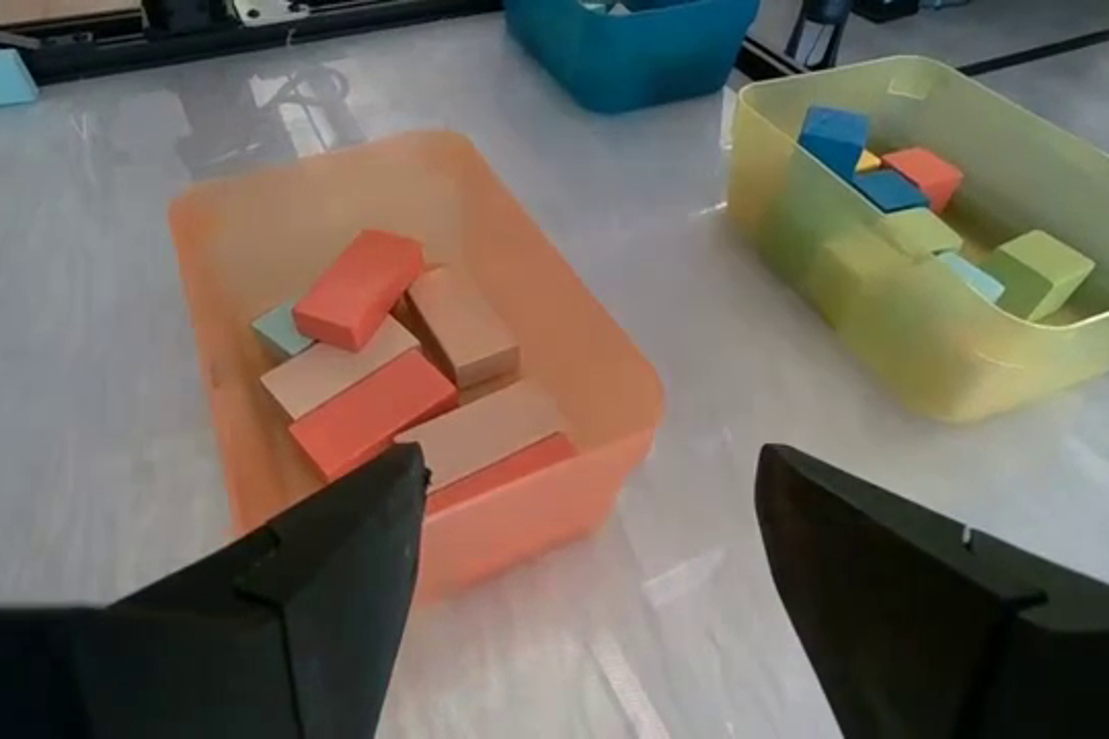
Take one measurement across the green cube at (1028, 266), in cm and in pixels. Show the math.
True size ≈ 3.7 cm
Opposite edges: (1006, 244), (1064, 302)
Apparent size = √((1064 - 1006)² + (302 - 244)²) = 82 px
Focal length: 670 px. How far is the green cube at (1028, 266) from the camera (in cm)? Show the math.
Distance from the camera = focal length × true size / apparent size = 670 × 3.7 / 82 = 30.2 cm
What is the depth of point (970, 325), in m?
0.241
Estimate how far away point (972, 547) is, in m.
0.070
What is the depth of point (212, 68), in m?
0.483
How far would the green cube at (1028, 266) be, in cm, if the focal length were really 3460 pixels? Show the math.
Distance from the camera = focal length × true size / apparent size = 3460 × 3.7 / 82 = 156.1 cm
